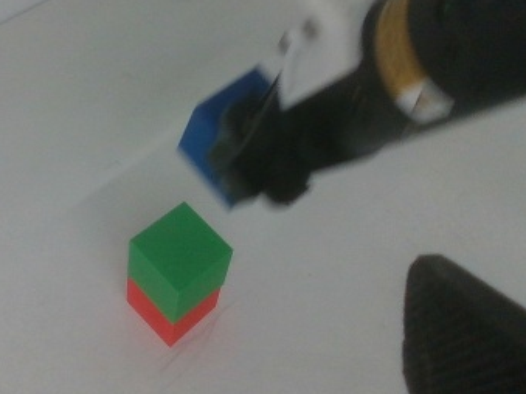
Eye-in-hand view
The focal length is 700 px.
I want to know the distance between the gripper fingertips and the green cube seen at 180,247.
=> around 14.2 inches
